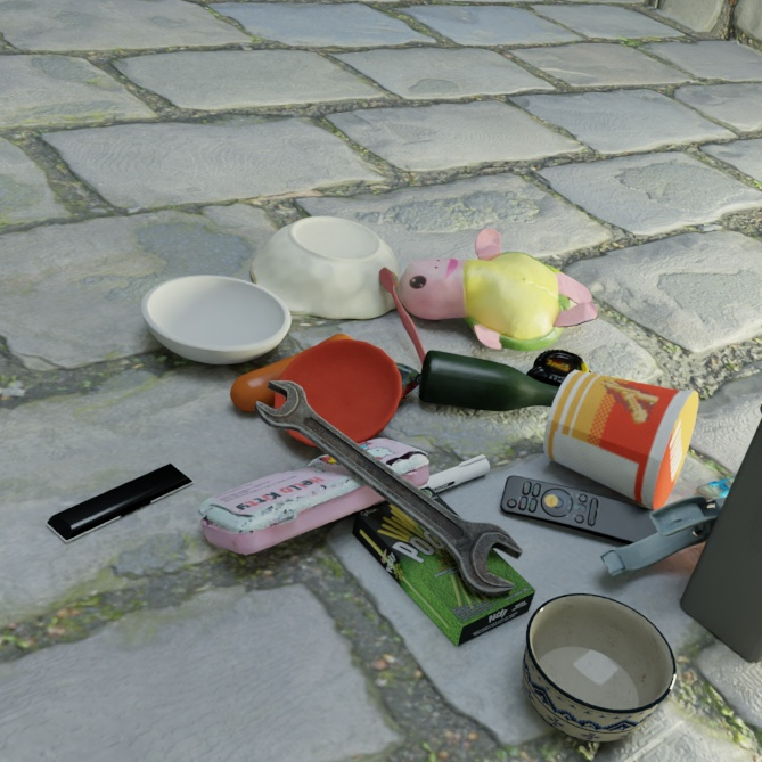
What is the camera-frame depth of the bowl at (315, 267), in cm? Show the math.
Edge pixels: (251, 267), (398, 267)
Actual size across the line of sight ≈ 17.8 cm
Size in the image = 398 − 251 = 147 px
Focal length ≈ 1050 px
Distance = focal length × actual size / size in the image = 1050 × 17.8 / 147 = 127.1 cm
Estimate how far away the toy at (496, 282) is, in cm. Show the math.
Edge pixels: (396, 293), (597, 316)
Actual size across the line of sight ≈ 23.9 cm
Size in the image = √((597 − 396)² + (316 − 293)²) = 202 px
Distance = focal length × actual size / size in the image = 1050 × 23.9 / 202 = 124.2 cm
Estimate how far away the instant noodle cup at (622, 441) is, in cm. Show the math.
Edge pixels: (548, 416), (688, 450)
Actual size across the line of sight ≈ 14.2 cm
Size in the image = √((688 − 548)² + (450 − 416)²) = 144 px
Distance = focal length × actual size / size in the image = 1050 × 14.2 / 144 = 103.5 cm
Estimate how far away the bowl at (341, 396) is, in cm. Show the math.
Edge pixels: (298, 353), (387, 424)
Actual size across the line of sight ≈ 10.9 cm
Size in the image = √((387 − 298)² + (424 − 353)²) = 114 px
Distance = focal length × actual size / size in the image = 1050 × 10.9 / 114 = 100.4 cm
